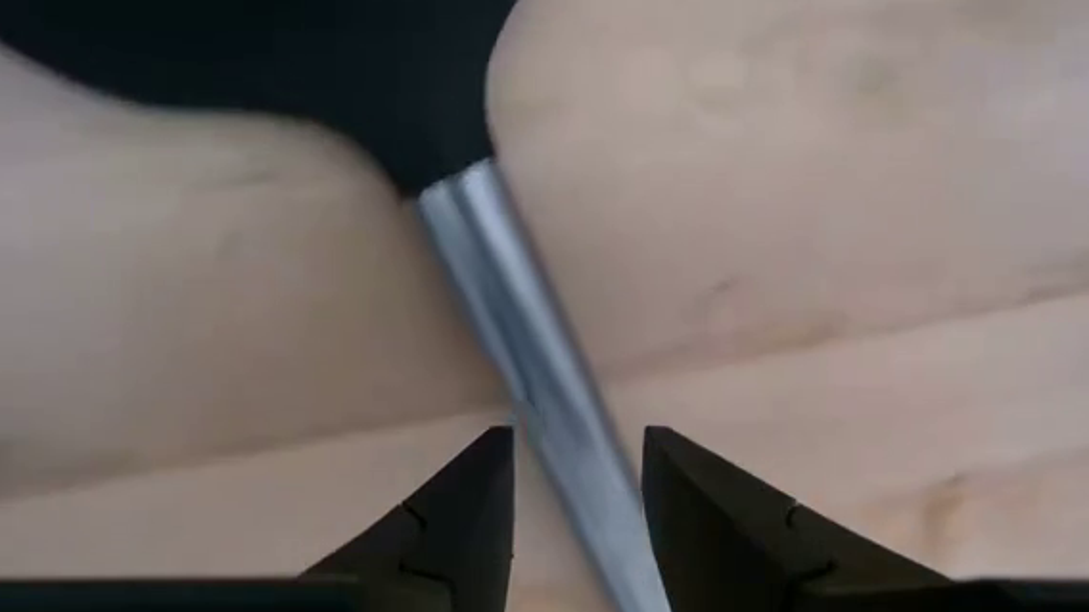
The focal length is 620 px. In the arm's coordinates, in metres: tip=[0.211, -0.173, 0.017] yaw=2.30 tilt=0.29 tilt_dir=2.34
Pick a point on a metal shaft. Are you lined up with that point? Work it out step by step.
Metal shaft: pixel (530, 384)
Where the gripper would land: (554, 424)
Gap right in the picture ≈ -0.004 m
Gap up in the picture ≈ 0.009 m
Picture right, in the arm's axes = (cos(yaw), sin(yaw)) = (cos(2.30), sin(2.30)) = (-0.666, 0.746)
Picture up, in the arm's axes = (-sin(yaw), cos(yaw)) = (-0.746, -0.666)
Move = gap right × picture right + gap up × picture up = -0.004 × (-0.666, 0.746) + 0.009 × (-0.746, -0.666) = (-0.004, -0.009) m
Goal = tip + move = (0.211, -0.173) + (-0.004, -0.009) = (0.207, -0.182) m
Length of the move = √((-0.004)² + (-0.009)²) = 0.010 m
Lined up (within 0.02 m)? 0.010 < 0.02, so yes
